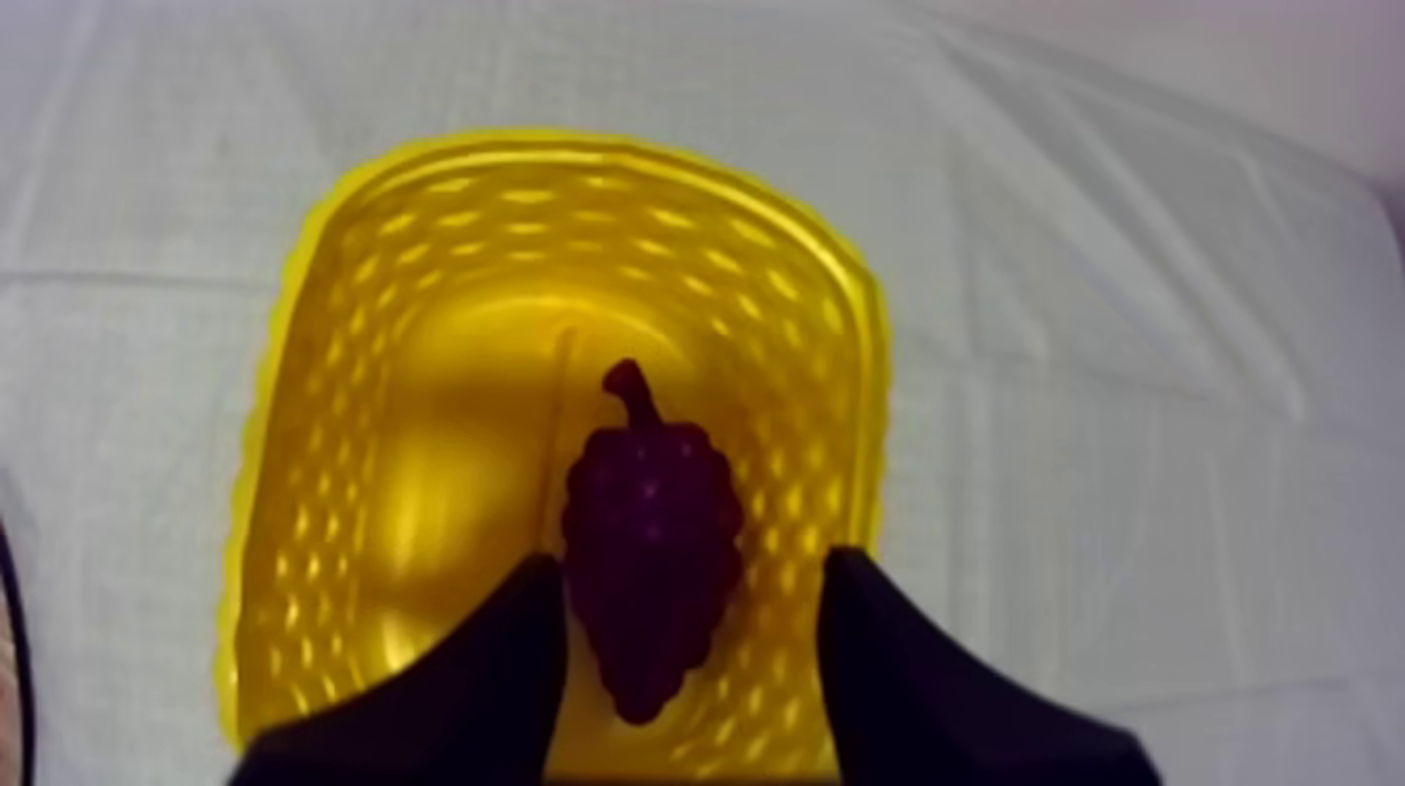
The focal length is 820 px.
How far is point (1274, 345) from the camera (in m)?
0.422
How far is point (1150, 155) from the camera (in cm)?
42.1
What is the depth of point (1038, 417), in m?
0.367
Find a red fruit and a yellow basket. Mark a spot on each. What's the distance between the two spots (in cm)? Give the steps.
Red fruit: pixel (651, 523), depth ≈ 26.8 cm
Yellow basket: pixel (519, 258), depth ≈ 29.6 cm
Offset across the image ≈ 10.8 cm
Depth offset = 29.6 − 26.8 = 2.8 cm
Distance = √(offset across the image² + depth offset²) = √(10.8² + 2.8²) = 11.2 cm
